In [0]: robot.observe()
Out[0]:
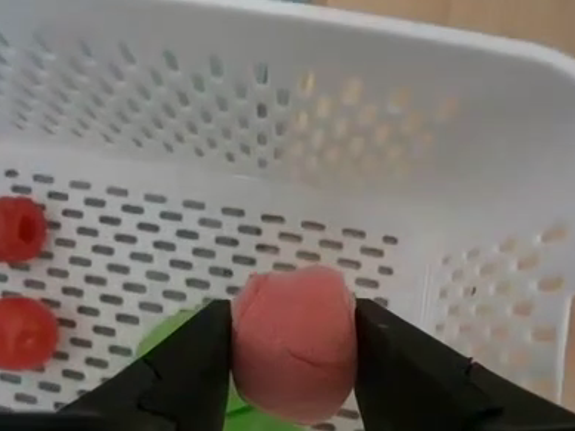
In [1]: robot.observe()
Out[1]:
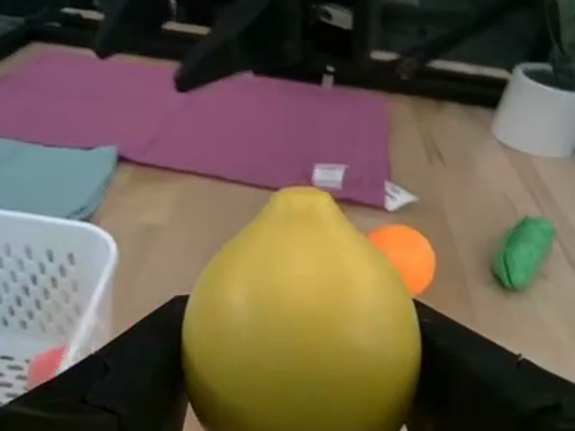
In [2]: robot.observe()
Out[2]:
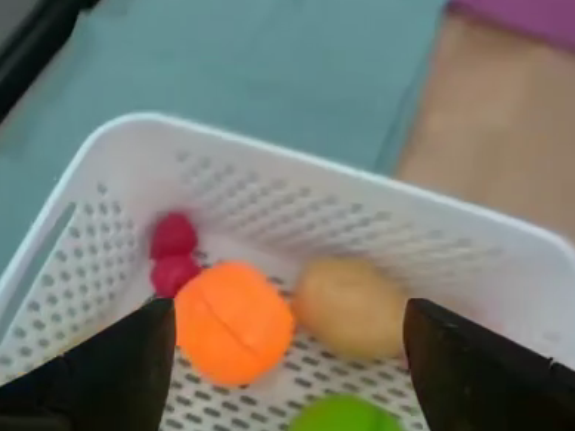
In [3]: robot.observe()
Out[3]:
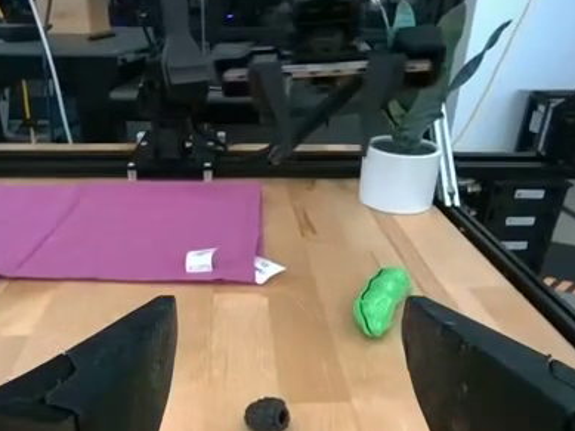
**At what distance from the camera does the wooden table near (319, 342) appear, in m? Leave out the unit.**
0.368

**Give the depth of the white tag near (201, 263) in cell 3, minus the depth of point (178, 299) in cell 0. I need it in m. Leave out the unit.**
0.284

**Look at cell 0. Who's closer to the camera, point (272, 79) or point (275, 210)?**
point (272, 79)

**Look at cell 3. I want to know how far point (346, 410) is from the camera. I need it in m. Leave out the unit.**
0.307

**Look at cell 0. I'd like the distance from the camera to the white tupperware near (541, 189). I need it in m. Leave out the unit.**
0.116

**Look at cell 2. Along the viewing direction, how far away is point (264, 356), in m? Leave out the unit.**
0.190

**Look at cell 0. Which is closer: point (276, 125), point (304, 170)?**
point (276, 125)

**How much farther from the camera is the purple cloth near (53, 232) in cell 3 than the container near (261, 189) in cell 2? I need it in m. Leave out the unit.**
0.298

